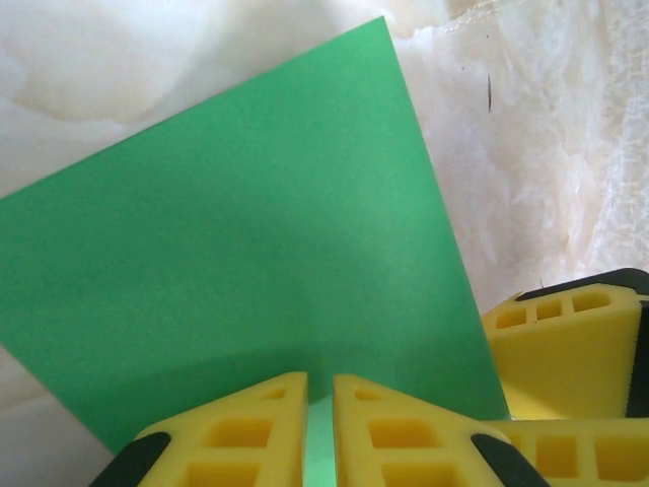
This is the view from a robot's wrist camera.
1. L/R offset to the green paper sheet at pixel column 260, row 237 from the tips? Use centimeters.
1.3 centimeters to the left.
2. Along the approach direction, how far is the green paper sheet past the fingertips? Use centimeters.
About 0.7 centimeters.
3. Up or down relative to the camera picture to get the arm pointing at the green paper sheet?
Up.
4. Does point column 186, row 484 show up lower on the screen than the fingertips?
Yes.
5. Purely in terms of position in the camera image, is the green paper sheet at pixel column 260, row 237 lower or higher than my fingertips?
Higher.
